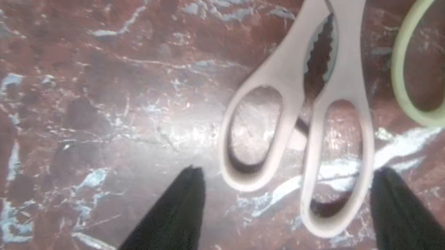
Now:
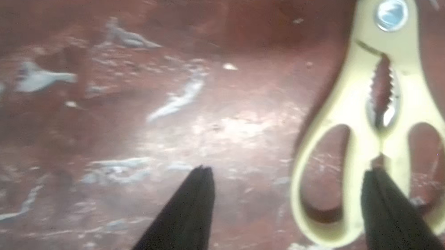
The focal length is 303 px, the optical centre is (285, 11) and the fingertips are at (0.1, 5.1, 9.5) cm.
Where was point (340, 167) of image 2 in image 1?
out of view
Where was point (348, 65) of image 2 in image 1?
out of view
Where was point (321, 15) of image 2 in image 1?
out of view
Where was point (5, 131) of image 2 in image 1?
out of view
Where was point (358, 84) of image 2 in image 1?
out of view
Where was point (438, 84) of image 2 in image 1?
out of view
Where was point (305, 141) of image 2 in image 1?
[420, 0]
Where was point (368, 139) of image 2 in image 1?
out of view
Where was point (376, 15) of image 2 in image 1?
out of view
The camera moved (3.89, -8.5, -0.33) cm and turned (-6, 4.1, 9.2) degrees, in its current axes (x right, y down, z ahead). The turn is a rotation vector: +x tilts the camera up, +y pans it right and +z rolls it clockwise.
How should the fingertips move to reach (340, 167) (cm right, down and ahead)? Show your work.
Match in image 1: out of view, so can't triangulate
Depth ≈ 15.4 cm
Right of the camera ≈ 2.8 cm
Down from the camera ≈ 7.4 cm
From the fingertips = (right, down, depth) − fingertips = (2.8, 7.4, 15.4) − (0.1, 5.1, 9.5) = (2.7, 2.3, 5.9) cm
Between the fingers? no
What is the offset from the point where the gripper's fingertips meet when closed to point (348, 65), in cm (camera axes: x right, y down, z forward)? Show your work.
Match in image 1: out of view, so can't triangulate
Depth ≈ 13.6 cm
Right of the camera = (x − centre x) × depth ÷ focal length = (348 − 285) × 13.6 ÷ 303 = 2.8 cm
Down from the camera = (y − centre y) × depth ÷ focal length = (65 − 11) × 13.6 ÷ 303 = 2.4 cm
From the fingertips = (right, down, depth) − fingertips = (2.8, 2.4, 13.6) − (0.1, 5.1, 9.5) = (2.7, -2.7, 4.1) cm
Between the fingers? no
